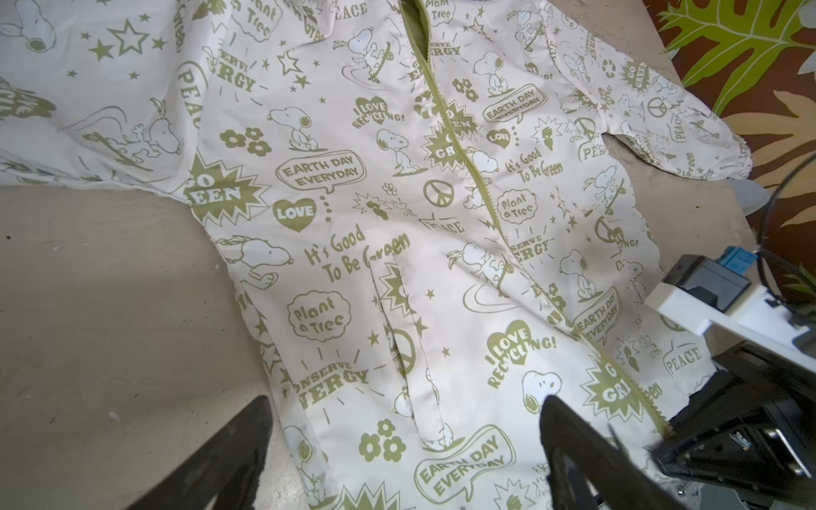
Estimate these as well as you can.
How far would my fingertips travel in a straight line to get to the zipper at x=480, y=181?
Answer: The distance separating the zipper at x=480, y=181 from the fingertips is 24.3 cm.
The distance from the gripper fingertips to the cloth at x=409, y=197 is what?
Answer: Distance from the claw tips to the cloth at x=409, y=197 is estimated at 19.3 cm.
